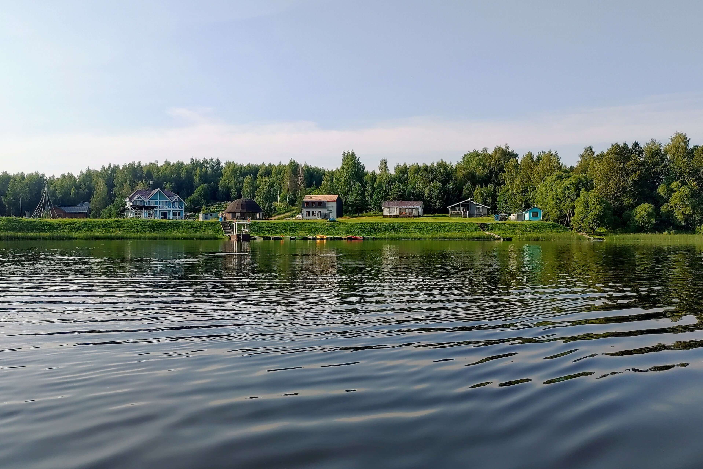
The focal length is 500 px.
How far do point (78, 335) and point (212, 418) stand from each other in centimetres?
813

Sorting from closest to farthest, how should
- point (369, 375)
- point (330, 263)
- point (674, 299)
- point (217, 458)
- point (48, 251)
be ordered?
1. point (217, 458)
2. point (369, 375)
3. point (674, 299)
4. point (330, 263)
5. point (48, 251)

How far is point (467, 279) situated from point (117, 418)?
22.1 meters

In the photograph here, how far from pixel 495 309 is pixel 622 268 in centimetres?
2050

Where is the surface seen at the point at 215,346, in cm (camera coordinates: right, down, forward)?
(-345, 283, 1255)

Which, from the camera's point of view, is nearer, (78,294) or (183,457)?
(183,457)

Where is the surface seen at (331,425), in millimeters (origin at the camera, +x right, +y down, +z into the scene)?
(-305, 2902, 7531)

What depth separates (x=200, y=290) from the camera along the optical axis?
2345 cm

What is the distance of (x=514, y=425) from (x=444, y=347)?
479 centimetres

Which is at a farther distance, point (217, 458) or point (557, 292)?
point (557, 292)

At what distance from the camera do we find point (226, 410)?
8.23 metres

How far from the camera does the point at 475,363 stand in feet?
35.6

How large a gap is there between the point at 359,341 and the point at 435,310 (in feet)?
18.1

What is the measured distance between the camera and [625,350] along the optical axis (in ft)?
39.9

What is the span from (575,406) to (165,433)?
21.7 ft

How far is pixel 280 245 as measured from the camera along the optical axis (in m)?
70.1

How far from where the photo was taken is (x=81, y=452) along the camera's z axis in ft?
22.2

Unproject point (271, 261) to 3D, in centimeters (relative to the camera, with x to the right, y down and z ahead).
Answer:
(-668, 223, 4122)

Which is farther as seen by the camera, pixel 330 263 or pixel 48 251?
pixel 48 251

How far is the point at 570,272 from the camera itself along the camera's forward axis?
103 feet

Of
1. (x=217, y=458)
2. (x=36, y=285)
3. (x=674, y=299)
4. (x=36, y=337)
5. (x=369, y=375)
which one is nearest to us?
(x=217, y=458)

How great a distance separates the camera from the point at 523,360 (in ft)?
36.6

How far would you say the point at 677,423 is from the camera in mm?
7715
